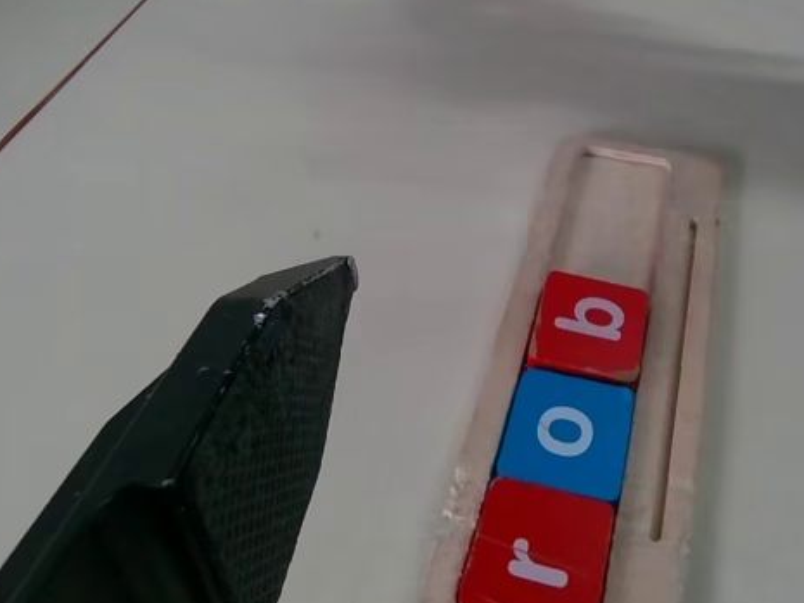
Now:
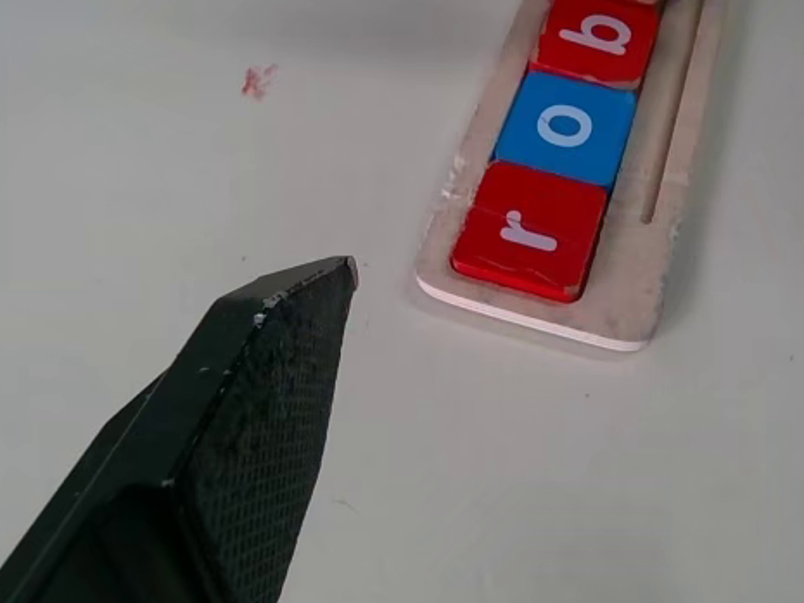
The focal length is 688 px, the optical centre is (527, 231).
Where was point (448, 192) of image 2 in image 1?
[450, 512]
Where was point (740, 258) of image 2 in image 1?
[755, 570]
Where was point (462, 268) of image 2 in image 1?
out of view
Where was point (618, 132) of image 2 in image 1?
[619, 434]
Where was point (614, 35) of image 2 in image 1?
[608, 319]
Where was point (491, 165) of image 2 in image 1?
[493, 482]
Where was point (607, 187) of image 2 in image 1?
[614, 501]
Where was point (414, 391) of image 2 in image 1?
out of view
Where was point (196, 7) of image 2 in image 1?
[186, 296]
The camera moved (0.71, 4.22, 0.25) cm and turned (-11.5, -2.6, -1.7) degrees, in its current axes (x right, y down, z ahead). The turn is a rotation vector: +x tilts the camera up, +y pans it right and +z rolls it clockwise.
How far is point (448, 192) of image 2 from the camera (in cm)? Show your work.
Same point in image 1: (450, 512)
Lens distortion: small
Corrected for the turn = (450, 512) rotated by (11.5, 2.6, 1.7) degrees = (479, 359)
Disparity in y = 359 - 192 = 167 px
Pixels from centre = 359 - 231 = 128 px
Depth = (focal length · move down - pixels from centre · move ahead) / disparity = (688 · 4.22 - 128 · 0.25) / 167 = (2903.36 - 32) / 167 = 2871.36 / 167 = 17.2 cm
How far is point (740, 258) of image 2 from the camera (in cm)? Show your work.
Same point in image 1: (755, 570)
Lens distortion: small
Corrected for the turn = (755, 570) rotated by (11.5, 2.6, 1.7) degrees = (764, 422)
Disparity in y = 422 - 258 = 164 px
Pixels from centre = 422 - 231 = 191 px
Depth = (focal length · move down - pixels from centre · move ahead) / disparity = (688 · 4.22 - 191 · 0.25) / 164 = (2903.36 - 47.75) / 164 = 2855.61 / 164 = 17.4 cm
